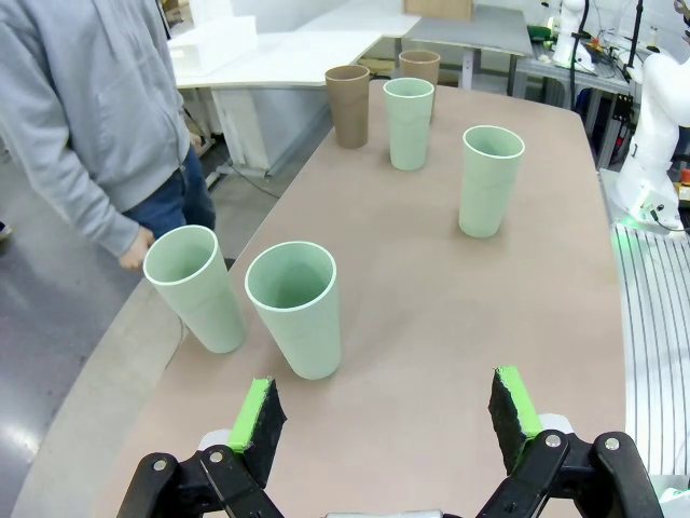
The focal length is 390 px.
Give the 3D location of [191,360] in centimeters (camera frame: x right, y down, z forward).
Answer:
(-22.1, 11.1, 49.3)

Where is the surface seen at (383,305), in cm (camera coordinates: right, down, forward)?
(4.1, 3.6, 53.5)

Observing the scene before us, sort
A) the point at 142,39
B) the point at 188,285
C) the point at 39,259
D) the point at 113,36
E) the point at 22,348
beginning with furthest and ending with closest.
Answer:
the point at 39,259 > the point at 22,348 > the point at 142,39 > the point at 113,36 > the point at 188,285

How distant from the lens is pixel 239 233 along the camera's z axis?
2071 millimetres

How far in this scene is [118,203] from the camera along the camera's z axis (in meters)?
0.700

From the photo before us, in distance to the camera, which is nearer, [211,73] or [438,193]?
[438,193]

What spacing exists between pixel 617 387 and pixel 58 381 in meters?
2.135

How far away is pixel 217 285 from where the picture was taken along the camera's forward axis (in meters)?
0.414

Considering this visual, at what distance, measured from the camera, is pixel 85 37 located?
1.467 ft

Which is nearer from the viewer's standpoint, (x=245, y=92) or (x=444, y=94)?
(x=444, y=94)

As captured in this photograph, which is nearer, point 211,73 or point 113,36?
point 113,36

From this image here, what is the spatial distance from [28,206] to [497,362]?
12.586ft

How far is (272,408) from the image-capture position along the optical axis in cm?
12.7

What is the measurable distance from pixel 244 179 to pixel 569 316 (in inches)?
89.44

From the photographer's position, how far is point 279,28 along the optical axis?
78.47 inches

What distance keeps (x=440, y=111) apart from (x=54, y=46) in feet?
2.820

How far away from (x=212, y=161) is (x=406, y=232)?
7.508 feet

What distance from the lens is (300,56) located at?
4.205 ft

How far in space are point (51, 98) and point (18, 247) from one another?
2.716 m

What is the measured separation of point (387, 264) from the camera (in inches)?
22.93

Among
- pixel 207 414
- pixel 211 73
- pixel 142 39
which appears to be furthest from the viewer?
pixel 211 73

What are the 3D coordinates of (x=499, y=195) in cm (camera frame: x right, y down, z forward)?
(21.3, -12.2, 53.2)

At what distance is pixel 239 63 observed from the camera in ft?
4.282
